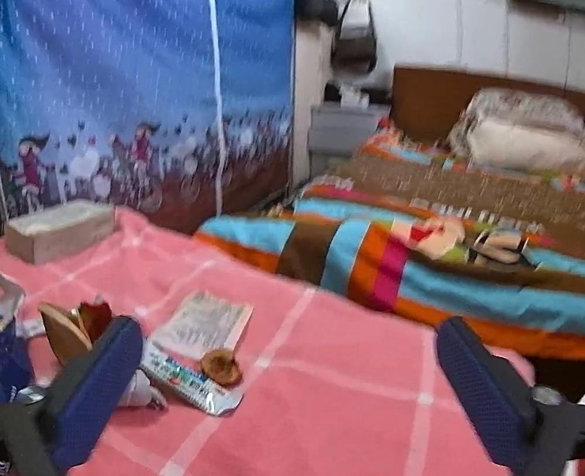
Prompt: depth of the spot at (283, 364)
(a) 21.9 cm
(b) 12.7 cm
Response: (a)

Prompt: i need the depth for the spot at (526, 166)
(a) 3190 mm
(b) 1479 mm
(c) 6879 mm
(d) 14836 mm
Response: (b)

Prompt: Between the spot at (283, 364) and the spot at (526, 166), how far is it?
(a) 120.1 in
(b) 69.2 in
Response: (b)

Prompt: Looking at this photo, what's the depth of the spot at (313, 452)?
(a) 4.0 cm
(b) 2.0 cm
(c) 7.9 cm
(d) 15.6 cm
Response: (d)

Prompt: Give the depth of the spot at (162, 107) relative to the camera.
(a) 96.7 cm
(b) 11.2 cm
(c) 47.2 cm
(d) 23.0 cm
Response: (a)

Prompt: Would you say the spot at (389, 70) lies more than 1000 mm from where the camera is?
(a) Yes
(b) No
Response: (a)

